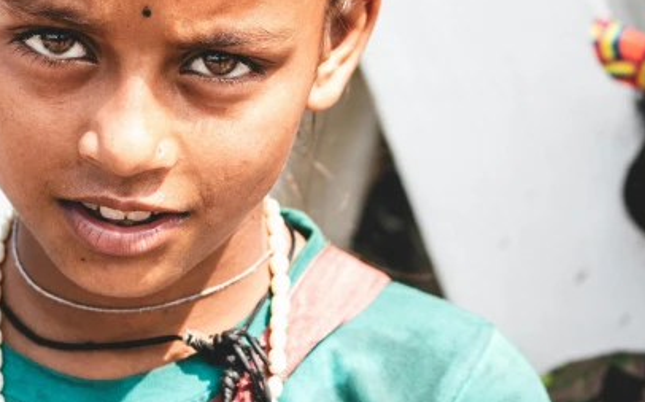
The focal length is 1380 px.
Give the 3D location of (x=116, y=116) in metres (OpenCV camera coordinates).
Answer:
(-0.19, -0.08, 1.27)

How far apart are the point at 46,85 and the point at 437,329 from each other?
51 centimetres

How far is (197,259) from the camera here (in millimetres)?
1416

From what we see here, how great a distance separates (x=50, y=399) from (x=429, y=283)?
3.87 feet

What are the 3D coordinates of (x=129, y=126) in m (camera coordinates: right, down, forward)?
(-0.18, -0.07, 1.27)

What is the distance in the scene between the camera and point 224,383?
1469mm

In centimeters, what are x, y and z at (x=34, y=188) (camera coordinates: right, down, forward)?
(-28, -1, 135)

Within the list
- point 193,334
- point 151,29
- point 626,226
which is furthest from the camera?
point 626,226

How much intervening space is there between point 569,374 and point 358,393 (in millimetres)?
981

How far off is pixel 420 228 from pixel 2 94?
127 cm

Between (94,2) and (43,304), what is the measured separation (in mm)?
427

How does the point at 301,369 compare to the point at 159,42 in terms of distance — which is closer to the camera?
the point at 159,42

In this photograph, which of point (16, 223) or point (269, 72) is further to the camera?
point (16, 223)

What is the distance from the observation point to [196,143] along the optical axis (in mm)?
1324

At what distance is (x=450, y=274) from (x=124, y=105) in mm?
1315

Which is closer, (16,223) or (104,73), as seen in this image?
(104,73)

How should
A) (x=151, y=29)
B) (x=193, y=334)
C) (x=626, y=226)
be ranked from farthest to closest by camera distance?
(x=626, y=226)
(x=193, y=334)
(x=151, y=29)

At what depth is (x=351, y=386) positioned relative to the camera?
1502mm

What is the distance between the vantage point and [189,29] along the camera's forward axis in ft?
4.16

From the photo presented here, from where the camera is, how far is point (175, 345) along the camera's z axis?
1.53 metres

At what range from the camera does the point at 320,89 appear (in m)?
1.46

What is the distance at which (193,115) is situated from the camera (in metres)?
1.32

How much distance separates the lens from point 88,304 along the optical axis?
1527 millimetres
